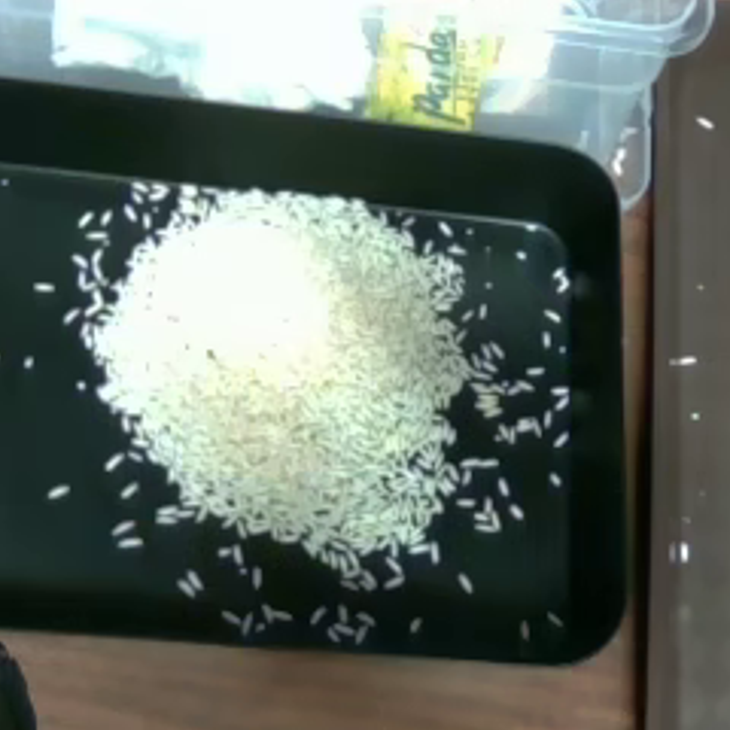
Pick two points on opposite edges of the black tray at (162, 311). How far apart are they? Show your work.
Actual size ≈ 18.5 cm
Edge pixels: (141, 633), (176, 102)
Apparent size = sqrt((176 - 141)^2 + (633 - 102)^2) = 532 px
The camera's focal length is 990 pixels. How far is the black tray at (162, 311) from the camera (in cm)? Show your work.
Depth = focal length * actual size / apparent size = 990 * 18.5 / 532 = 34.4 cm
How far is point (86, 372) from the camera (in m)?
0.34
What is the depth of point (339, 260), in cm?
37.5
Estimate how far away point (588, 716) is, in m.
0.32
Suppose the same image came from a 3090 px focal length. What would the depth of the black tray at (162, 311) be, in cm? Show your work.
Depth = focal length * actual size / apparent size = 3090 * 18.5 / 532 = 107.5 cm
